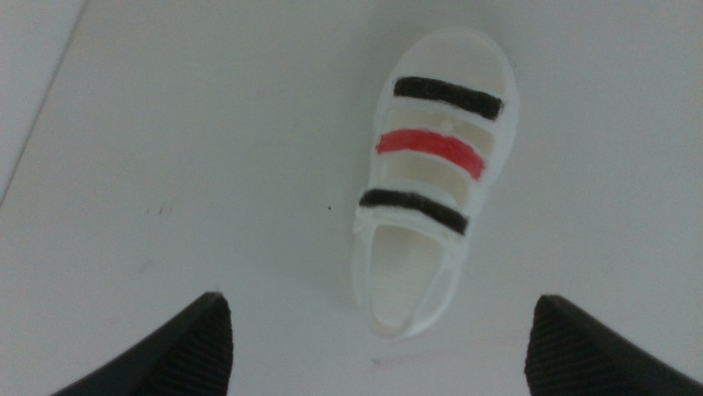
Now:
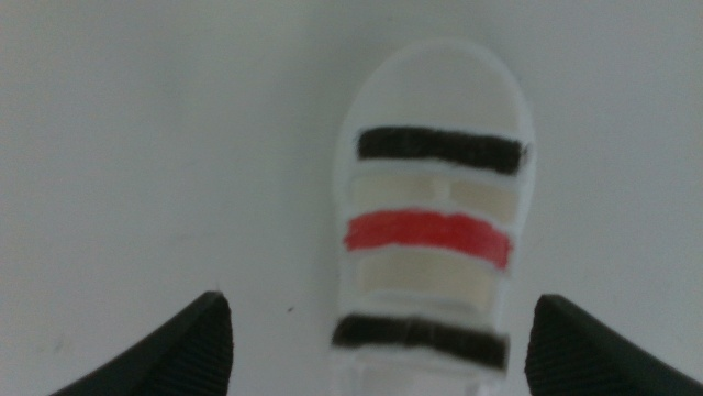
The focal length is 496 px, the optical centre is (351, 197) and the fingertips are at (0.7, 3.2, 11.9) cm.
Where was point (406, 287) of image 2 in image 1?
[411, 176]
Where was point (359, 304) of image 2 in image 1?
[380, 184]
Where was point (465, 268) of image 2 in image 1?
[451, 173]
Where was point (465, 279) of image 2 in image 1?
[450, 180]
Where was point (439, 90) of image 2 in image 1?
[455, 60]
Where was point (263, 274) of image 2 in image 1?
[313, 179]
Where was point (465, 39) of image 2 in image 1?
[480, 30]
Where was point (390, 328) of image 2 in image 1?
[396, 197]
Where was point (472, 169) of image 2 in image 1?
[466, 112]
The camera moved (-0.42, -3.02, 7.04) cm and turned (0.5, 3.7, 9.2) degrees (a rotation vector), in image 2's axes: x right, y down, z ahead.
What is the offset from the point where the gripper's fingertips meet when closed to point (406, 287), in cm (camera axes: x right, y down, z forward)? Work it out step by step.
In image 1: (411, 176)
Lens distortion: small
Without the rotation = (411, 176) rotated by (-0.5, -3.7, -9.2) degrees = (375, 174)
Parallax in y = 174 - 287 = -113 px
Pixels from centre = 174 - 197 = -23 px
Depth = (focal length × move down - pixels from centre × move ahead) / parallax = (496 × (-3.02) - (-23) × 7.04) / (-113) = (-1497.92 - (-161.92)) / (-113) = -1336 / (-113) = 11.8 cm
Right of the camera = (x - centre x) × depth / focal length = (406 - 351) × 11.8 / 496 = 1.3 cm
Down from the camera = (y - centre y) × depth / focal length = (287 - 197) × 11.8 / 496 = 2.1 cm
From the fingertips = (right, down, depth) - fingertips = (1.3, 2.1, 11.8) - (0.7, 3.2, 11.9) = (0.6, -1.1, -0.1) cm
Between the fingers? yes
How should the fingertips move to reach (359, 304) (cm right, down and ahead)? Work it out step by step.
In image 1: (380, 184)
Lens distortion: small
Without the rotation = (380, 184) rotated by (-0.5, -3.7, -9.2) degrees = (346, 186)
Parallax in y = 186 - 304 = -118 px
Pixels from centre = 186 - 197 = -11 px
Depth = (focal length × move down - pixels from centre × move ahead) / parallax = (496 × (-3.02) - (-11) × 7.04) / (-118) = (-1497.92 - (-77.44)) / (-118) = -1420.48 / (-118) = 12.0 cm
Right of the camera = (x - centre x) × depth / focal length = (359 - 351) × 12.0 / 496 = 0.2 cm
Down from the camera = (y - centre y) × depth / focal length = (304 - 197) × 12.0 / 496 = 2.6 cm
From the fingertips = (right, down, depth) - fingertips = (0.2, 2.6, 12.0) - (0.7, 3.2, 11.9) = (-0.5, -0.6, 0.1) cm
Between the fingers? yes
